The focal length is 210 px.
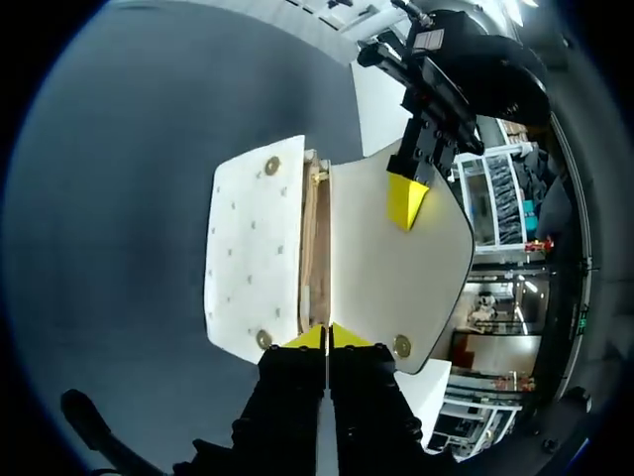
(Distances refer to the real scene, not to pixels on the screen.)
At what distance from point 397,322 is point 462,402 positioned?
10.330 ft

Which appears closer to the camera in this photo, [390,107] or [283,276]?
[283,276]

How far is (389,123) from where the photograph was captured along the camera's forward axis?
38.4cm

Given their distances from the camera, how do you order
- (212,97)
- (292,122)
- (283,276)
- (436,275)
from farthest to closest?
(292,122)
(212,97)
(283,276)
(436,275)

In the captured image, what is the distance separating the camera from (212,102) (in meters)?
0.21

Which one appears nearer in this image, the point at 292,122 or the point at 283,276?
the point at 283,276

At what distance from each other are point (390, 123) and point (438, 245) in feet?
1.22

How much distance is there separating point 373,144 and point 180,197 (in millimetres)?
394

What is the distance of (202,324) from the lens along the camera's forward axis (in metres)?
0.20

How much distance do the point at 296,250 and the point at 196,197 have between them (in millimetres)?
153

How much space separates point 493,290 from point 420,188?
152.47 inches

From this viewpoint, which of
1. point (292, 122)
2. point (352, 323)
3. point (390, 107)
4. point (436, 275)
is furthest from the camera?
point (390, 107)

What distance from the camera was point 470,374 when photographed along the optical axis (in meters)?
2.07

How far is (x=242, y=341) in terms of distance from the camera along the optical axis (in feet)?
0.55

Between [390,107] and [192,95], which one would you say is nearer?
[192,95]

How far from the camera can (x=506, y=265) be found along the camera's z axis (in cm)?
163.1

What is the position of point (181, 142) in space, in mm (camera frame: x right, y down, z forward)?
(-178, -126, 187)

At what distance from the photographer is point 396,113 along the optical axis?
0.37 metres

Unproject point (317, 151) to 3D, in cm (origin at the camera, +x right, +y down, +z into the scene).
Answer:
(-1.8, -16.9, 34.7)

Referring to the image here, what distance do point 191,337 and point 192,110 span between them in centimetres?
28.6

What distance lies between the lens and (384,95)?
388mm

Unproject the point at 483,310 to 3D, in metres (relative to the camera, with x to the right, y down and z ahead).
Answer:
(2.728, 1.138, 2.786)

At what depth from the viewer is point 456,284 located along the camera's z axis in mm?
114
